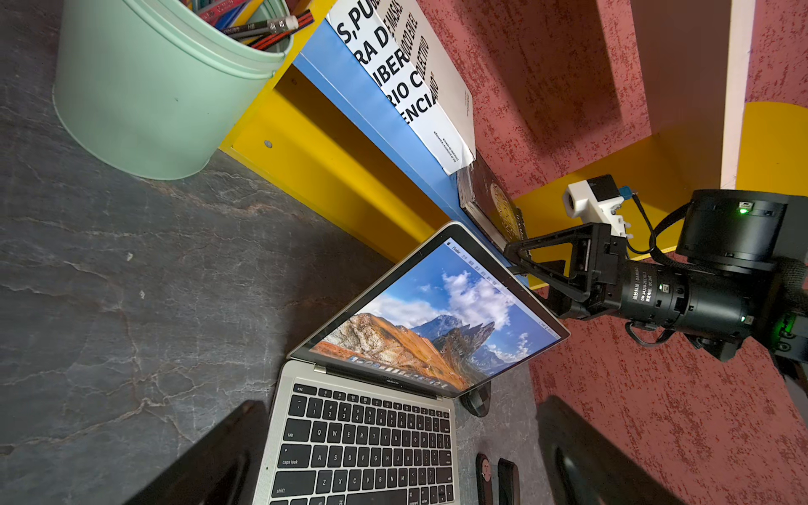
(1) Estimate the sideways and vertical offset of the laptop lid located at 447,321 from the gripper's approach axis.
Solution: 4.8 cm to the right and 10.7 cm down
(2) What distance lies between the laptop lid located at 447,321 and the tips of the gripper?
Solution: About 20.6 cm
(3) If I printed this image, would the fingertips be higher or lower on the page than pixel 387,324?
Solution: Lower
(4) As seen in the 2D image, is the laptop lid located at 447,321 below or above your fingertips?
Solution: Above
